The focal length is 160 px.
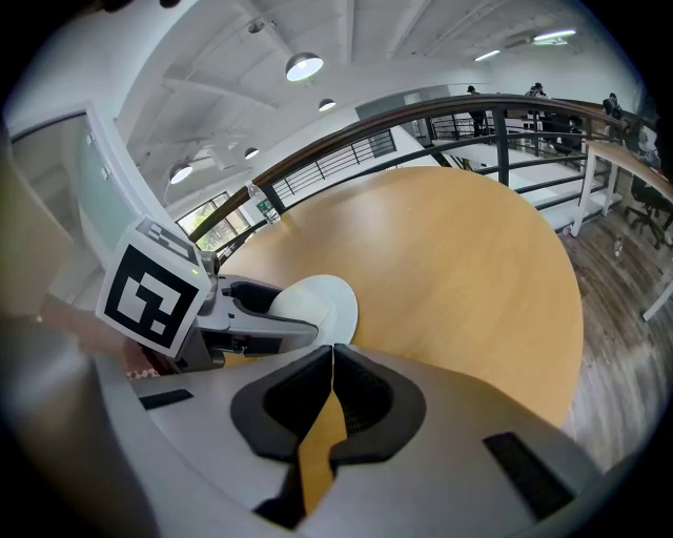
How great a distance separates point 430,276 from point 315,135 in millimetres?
6362

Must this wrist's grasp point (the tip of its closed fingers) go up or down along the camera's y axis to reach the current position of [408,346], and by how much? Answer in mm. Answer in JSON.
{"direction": "down", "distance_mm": 21}

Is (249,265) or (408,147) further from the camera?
(408,147)

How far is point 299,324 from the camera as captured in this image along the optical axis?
0.15 meters

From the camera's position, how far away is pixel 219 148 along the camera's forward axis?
9.180 feet

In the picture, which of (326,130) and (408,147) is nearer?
(408,147)

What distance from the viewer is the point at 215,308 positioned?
0.11 meters

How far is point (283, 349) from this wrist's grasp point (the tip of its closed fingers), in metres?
0.06

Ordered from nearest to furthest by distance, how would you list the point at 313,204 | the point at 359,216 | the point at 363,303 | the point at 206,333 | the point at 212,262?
1. the point at 206,333
2. the point at 212,262
3. the point at 363,303
4. the point at 359,216
5. the point at 313,204

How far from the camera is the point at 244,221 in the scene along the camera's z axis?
5234mm

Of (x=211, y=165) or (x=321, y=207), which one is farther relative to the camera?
(x=211, y=165)

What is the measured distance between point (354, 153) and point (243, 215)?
453.7 cm

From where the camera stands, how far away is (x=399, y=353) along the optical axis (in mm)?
125

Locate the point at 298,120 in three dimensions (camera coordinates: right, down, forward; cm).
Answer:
(-125.6, -476.5, 411.6)

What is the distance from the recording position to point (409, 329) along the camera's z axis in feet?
0.45

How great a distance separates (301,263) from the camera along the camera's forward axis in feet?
1.04

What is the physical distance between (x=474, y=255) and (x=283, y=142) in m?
6.42

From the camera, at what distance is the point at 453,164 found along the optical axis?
12.249 ft

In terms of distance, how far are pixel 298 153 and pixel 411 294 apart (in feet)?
2.63

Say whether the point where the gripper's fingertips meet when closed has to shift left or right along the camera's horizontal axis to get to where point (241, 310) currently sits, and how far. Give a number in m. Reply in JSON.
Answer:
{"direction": "left", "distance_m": 0.080}

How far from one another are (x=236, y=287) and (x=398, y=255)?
0.21 meters

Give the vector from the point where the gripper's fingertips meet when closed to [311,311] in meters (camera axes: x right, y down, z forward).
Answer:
(-0.021, 0.002, 0.072)

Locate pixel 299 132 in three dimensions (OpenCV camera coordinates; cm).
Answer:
(-126.0, -448.8, 444.9)

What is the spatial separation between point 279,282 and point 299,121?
6235mm

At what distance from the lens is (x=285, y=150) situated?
15.652 feet

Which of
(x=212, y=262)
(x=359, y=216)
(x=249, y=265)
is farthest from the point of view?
(x=249, y=265)

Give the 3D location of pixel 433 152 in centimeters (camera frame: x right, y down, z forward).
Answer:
(47.7, -54.5, 61.1)
